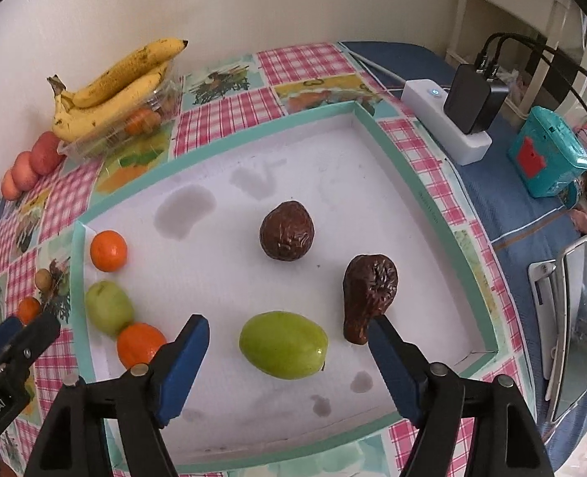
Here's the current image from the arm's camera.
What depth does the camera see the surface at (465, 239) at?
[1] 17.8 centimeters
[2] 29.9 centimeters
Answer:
[1] 17.8 centimeters
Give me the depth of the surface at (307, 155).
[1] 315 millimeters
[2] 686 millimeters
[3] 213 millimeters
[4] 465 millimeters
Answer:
[3] 213 millimeters
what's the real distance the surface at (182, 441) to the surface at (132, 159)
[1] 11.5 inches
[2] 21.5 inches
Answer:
[1] 11.5 inches
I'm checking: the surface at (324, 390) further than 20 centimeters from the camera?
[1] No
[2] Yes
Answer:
[1] No
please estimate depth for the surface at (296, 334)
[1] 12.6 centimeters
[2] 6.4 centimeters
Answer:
[1] 12.6 centimeters
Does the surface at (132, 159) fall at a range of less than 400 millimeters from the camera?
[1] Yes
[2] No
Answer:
[1] Yes
